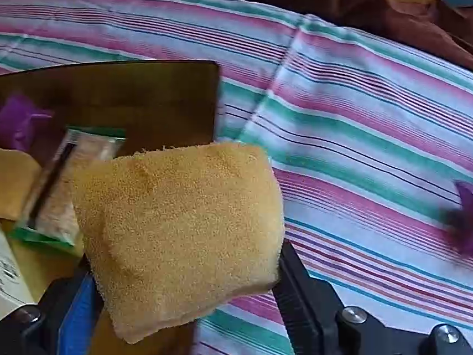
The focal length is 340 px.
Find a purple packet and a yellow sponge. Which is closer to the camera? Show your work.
Purple packet: at (14, 128), depth ≈ 28.4 cm
Yellow sponge: at (183, 229), depth ≈ 10.4 cm
Comparison: 10.4 < 28.4
Closer to the camera: yellow sponge
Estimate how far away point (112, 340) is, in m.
0.20
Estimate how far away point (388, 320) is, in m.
0.18
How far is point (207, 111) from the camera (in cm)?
29.1
